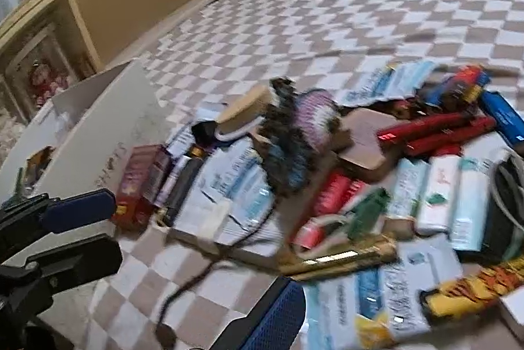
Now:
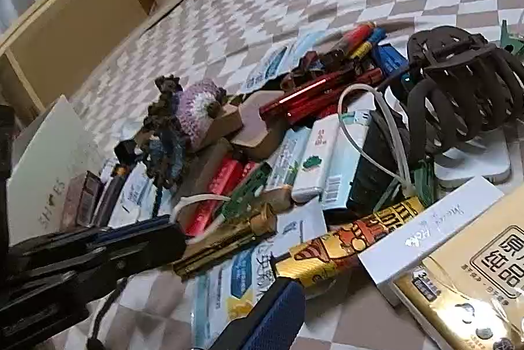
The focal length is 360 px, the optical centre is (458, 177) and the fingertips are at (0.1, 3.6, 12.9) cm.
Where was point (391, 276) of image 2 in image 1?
out of view
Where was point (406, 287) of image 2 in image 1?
out of view
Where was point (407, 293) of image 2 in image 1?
out of view
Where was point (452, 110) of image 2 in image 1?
out of view
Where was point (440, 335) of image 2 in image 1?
out of view
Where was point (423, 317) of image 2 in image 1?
out of view
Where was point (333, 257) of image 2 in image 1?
[480, 298]
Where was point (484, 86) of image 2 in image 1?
out of view
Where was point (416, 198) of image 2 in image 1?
out of view
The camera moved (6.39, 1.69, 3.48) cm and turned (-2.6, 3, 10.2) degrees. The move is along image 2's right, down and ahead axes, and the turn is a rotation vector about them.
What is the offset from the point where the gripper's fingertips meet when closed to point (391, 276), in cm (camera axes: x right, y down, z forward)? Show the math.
Match in image 1: out of view, so can't triangulate
Depth by eye ≈ 13.3 cm
Right of the camera ≈ -2.6 cm
Down from the camera ≈ 3.8 cm
Offset = (right, down, depth) − fingertips = (-2.6, 3.8, 13.3) − (0.1, 3.6, 12.9) = (-2.7, 0.2, 0.4) cm
Between the fingers? maybe
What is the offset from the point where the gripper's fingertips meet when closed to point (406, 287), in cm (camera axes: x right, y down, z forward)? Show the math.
Match in image 1: out of view, so can't triangulate
Depth by eye ≈ 12.3 cm
Right of the camera = (x − centre x) × depth / focal length = (406 − 458) × 12.3 / 360 = -1.8 cm
Down from the camera = (y − centre y) × depth / focal length = (287 − 177) × 12.3 / 360 = 3.8 cm
Offset = (right, down, depth) − fingertips = (-1.8, 3.8, 12.3) − (0.1, 3.6, 12.9) = (-1.9, 0.2, -0.6) cm
Between the fingers? yes
